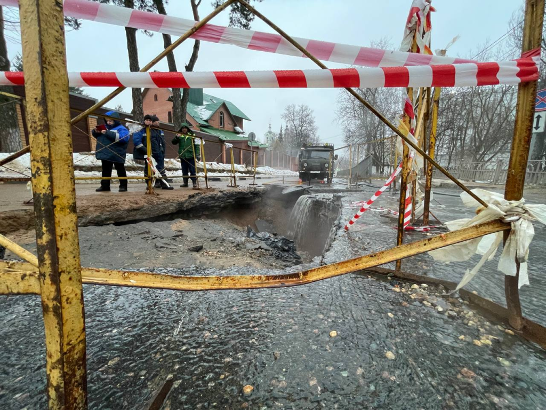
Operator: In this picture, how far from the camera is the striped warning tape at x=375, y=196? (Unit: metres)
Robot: 4.46
